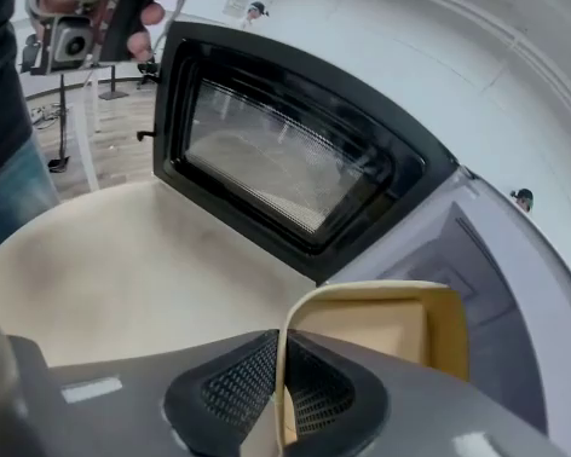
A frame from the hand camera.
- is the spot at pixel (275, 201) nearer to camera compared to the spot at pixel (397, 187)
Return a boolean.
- False
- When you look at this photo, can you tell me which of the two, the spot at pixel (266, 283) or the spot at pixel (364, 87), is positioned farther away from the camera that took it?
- The spot at pixel (266, 283).
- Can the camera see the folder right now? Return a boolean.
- False
